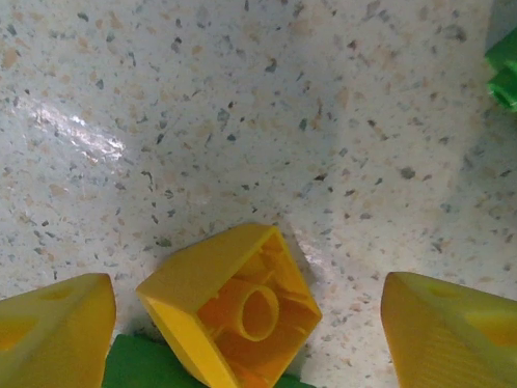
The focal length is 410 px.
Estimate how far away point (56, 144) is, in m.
0.11
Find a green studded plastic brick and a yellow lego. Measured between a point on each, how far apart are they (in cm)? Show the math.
Green studded plastic brick: at (139, 362), depth ~ 11.5 cm
Yellow lego: at (229, 300), depth ~ 9.7 cm
Gap in the image plane ~ 3.6 cm
Depth gap = 11.5 - 9.7 = 1.8 cm
Distance = sqrt(gap in the image plane**2 + depth gap**2) = sqrt(3.6**2 + 1.8**2) = 4.0 cm
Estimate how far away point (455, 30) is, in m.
0.10
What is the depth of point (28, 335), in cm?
6.4
